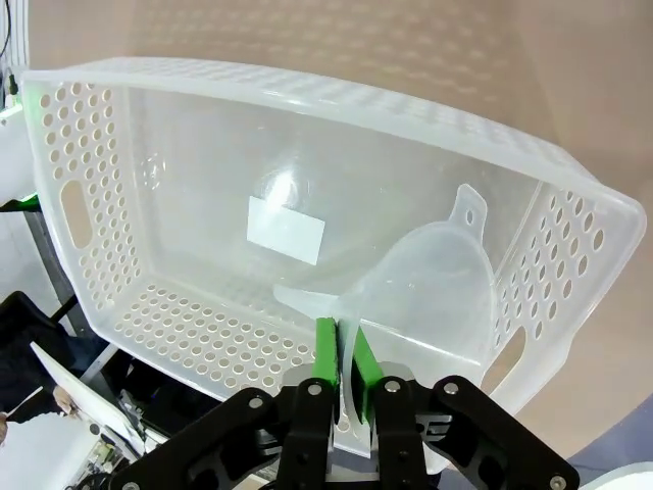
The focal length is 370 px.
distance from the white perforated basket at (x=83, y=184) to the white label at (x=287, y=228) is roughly 0.137 metres
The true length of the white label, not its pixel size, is 0.051 metres.
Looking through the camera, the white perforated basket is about 0.195 metres away.
